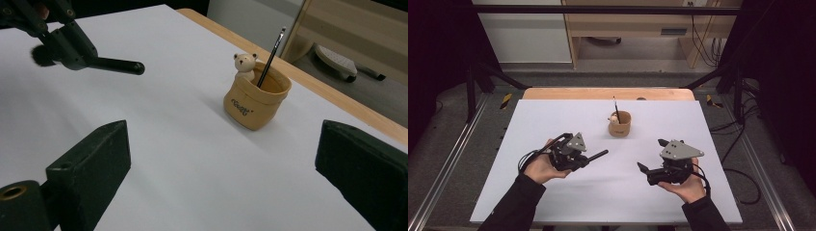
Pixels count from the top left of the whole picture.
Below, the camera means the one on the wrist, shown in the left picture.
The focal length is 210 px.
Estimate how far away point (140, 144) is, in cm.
27.5
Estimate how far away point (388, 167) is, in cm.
6.4
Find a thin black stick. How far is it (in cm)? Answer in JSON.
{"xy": [267, 64], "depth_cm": 31.1}
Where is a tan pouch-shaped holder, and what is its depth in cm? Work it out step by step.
Location: (257, 102)
Edge pixels: (239, 122), (273, 68)
Apparent span = sqrt((273 - 239)^2 + (122 - 68)^2) = 64 px
True span: about 9.5 cm
Distance from the camera = focal length * true span / apparent span = 210 * 9.5 / 64 = 31.2 cm
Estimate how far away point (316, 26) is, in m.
1.305
